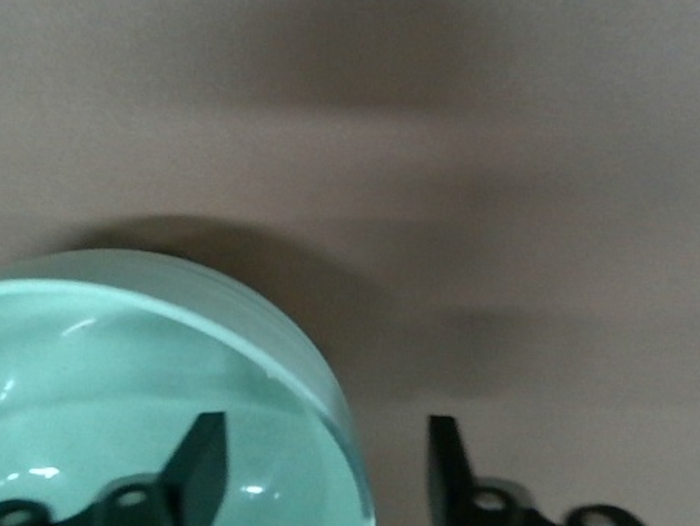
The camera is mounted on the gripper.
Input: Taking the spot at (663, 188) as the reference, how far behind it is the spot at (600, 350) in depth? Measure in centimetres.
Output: The depth of the spot at (600, 350) exceeds that of the spot at (663, 188) by 2.5 cm.
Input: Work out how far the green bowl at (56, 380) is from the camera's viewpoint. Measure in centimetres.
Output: The camera sees the green bowl at (56, 380) at a depth of 17.7 cm.
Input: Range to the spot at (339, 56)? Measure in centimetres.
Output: The camera is separated from the spot at (339, 56) by 14.9 cm.
